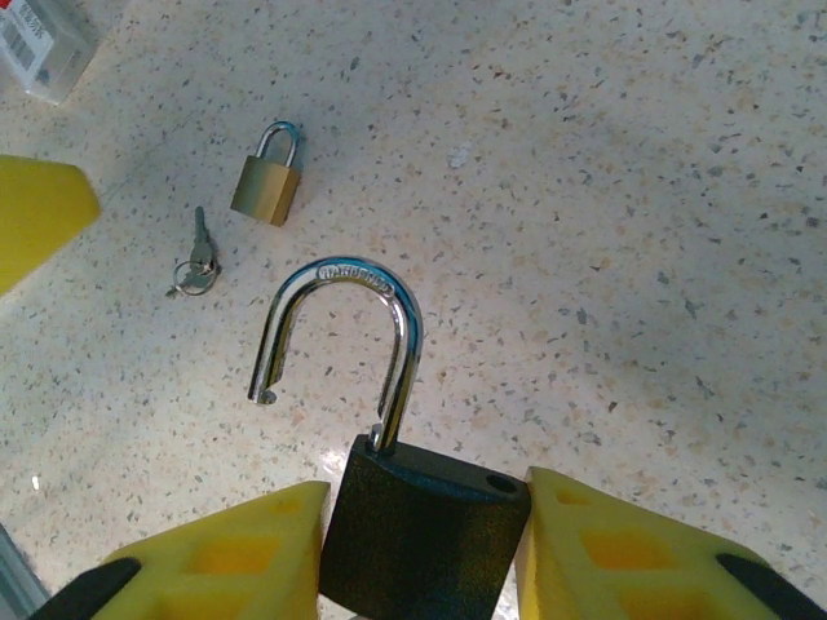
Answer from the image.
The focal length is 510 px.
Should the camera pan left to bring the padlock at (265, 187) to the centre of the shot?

yes

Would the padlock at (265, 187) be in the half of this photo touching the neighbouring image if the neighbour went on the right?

no

